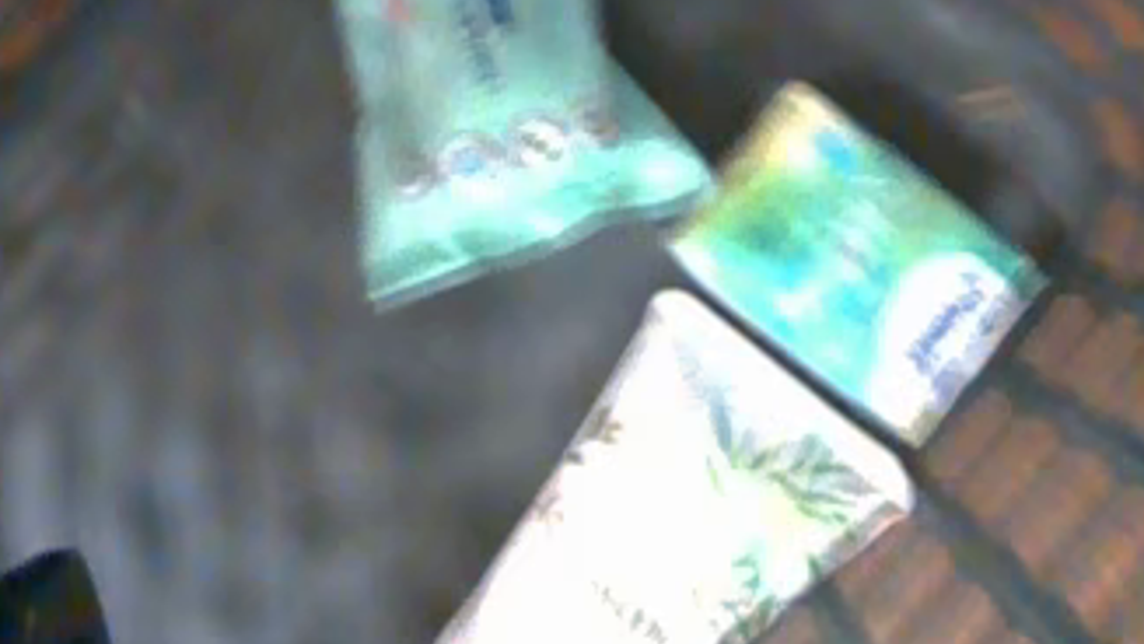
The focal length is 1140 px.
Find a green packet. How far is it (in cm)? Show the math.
Location: (834, 250)
Edges: (724, 164), (983, 362)
Size in pixels = sqrt((983 - 724)^2 + (362 - 164)^2) = 326 px
True size ≈ 8.0 cm
Depth = focal length * true size / size in pixels = 1140 * 8.0 / 326 = 28.0 cm
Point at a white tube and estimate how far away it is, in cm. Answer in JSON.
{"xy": [718, 495], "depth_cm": 27.1}
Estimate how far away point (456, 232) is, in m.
0.258
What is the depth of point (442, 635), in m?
0.293
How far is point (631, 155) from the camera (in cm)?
26.0
